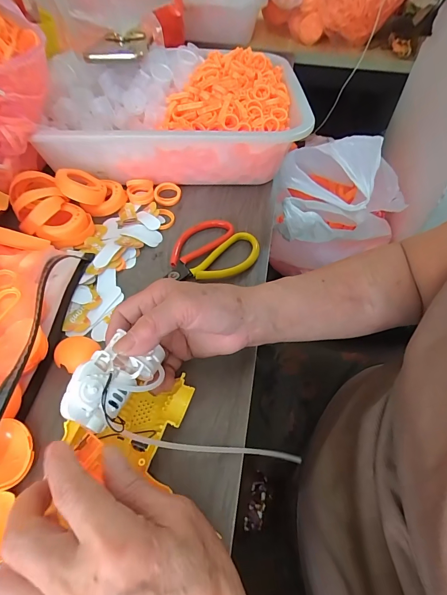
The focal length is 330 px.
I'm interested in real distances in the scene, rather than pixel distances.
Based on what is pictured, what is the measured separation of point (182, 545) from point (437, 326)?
0.191 m

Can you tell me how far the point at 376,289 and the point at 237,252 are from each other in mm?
160

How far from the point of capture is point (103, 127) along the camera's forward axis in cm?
45.0

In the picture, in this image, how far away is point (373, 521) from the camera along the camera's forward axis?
233mm

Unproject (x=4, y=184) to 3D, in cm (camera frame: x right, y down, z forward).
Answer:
(-25.2, -13.0, 38.3)

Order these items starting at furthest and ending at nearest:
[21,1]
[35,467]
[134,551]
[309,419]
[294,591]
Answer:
[21,1], [309,419], [294,591], [35,467], [134,551]

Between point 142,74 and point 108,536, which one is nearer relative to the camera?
point 108,536

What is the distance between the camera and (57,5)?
475 mm

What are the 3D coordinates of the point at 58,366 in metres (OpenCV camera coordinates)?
(-0.145, 0.060, 0.292)

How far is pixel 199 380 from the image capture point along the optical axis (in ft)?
0.942

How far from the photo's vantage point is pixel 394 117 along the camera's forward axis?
0.859 meters

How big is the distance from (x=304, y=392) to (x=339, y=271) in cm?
18.1

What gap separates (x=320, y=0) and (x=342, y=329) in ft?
2.847

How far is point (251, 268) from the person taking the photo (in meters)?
0.369

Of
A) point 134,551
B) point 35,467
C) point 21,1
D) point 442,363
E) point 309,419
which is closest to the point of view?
point 134,551

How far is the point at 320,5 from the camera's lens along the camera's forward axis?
78.3cm

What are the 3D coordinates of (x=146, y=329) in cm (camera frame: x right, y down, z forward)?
(-5.1, 2.2, 22.3)

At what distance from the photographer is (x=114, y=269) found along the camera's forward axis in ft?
1.193

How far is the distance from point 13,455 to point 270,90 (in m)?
0.496

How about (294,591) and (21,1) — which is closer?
(294,591)

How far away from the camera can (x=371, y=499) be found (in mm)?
239

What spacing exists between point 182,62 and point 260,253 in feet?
1.045
